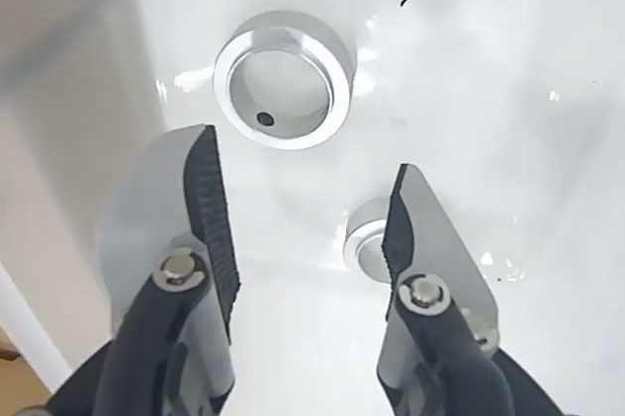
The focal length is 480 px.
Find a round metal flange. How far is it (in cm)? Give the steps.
Pixel: (284, 72)
Endpoints: (230, 38), (343, 123)
Apparent size = sqrt((343 - 230)^2 + (123 - 38)^2) = 141 px
Real size ≈ 4.8 cm
Distance from the camera = focal length * real size / apparent size = 480 * 4.8 / 141 = 16.3 cm
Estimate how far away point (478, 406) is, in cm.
7.1
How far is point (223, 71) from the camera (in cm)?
16.5
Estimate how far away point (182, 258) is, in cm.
9.1
